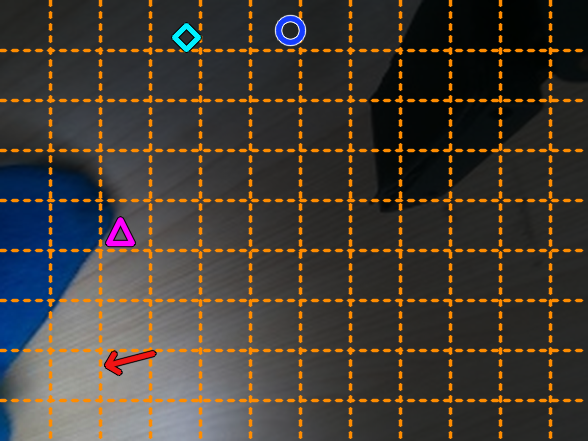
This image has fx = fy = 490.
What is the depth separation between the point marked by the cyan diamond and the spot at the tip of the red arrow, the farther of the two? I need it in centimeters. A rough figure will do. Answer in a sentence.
Seen from the camera, the spot at the tip of the red arrow lies further off than the point marked by the cyan diamond by about 6 centimeters.
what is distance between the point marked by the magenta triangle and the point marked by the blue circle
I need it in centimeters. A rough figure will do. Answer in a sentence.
The real-world distance between the point marked by the magenta triangle and the point marked by the blue circle is approximately 8 centimeters.
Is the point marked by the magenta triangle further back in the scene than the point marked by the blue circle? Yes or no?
yes
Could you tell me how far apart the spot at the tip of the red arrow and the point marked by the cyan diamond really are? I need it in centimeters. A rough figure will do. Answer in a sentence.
Between the spot at the tip of the red arrow and the point marked by the cyan diamond, the distance is 12 centimeters.
